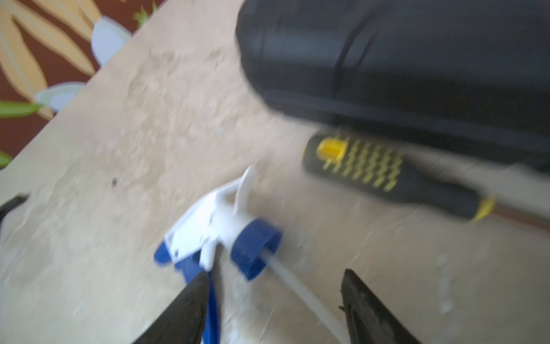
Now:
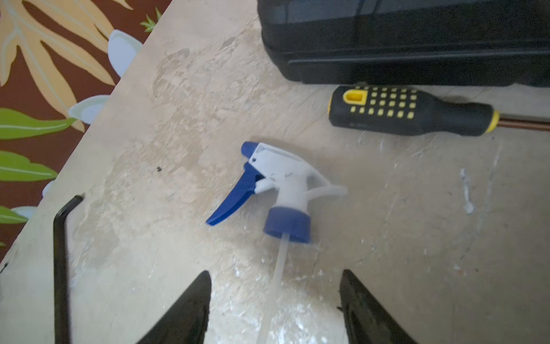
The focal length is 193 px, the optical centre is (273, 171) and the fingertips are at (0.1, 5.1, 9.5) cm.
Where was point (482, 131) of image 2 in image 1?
[470, 218]
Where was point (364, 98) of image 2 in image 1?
[341, 154]
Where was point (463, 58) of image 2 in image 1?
[453, 136]
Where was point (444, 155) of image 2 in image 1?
[425, 233]
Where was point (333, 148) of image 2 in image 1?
[304, 198]
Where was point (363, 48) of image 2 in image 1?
[343, 100]
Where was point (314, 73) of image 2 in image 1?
[293, 110]
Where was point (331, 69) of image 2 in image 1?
[311, 111]
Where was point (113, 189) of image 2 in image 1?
[60, 196]
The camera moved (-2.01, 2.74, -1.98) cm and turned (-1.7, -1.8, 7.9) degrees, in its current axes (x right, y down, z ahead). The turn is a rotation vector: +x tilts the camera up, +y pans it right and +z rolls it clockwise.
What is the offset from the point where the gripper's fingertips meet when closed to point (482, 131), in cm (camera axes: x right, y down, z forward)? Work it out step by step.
Same point in image 1: (470, 218)
Lens distortion: small, but non-square pixels can throw off triangulation
Depth by eye ~ 11.4 cm
Right of the camera ~ 12.4 cm
Down from the camera ~ -2.2 cm
Offset = (right, down, depth) - fingertips = (12.4, -2.2, 11.4) - (0.1, 5.1, 9.5) = (12.3, -7.3, 1.9) cm
Would the fingertips close on that exact spot? no
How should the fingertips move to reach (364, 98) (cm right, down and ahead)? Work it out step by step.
Same point in image 1: (341, 154)
Lens distortion: small, but non-square pixels can throw off triangulation
Depth by eye ~ 12.8 cm
Right of the camera ~ 6.0 cm
Down from the camera ~ -4.5 cm
Offset = (right, down, depth) - fingertips = (6.0, -4.5, 12.8) - (0.1, 5.1, 9.5) = (5.9, -9.6, 3.3) cm
Would the fingertips close on that exact spot? no
